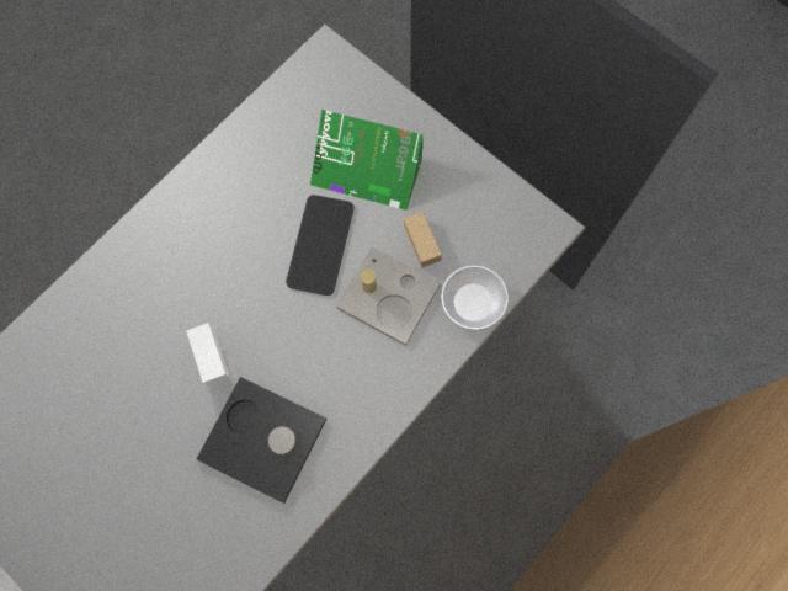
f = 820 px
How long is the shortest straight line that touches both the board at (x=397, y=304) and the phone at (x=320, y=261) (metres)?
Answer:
~0.016 m
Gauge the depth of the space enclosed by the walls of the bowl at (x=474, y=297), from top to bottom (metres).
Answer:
~0.028 m
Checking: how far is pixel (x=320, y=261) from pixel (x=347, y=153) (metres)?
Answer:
~0.170 m
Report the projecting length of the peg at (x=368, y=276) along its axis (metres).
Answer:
~0.049 m
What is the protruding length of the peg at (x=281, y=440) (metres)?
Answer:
~0.024 m
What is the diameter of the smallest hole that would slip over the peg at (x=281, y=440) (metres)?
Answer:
~0.037 m
